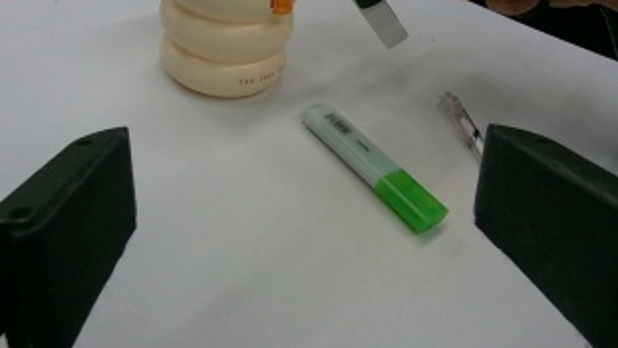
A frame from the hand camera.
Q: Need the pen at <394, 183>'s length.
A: 117 mm
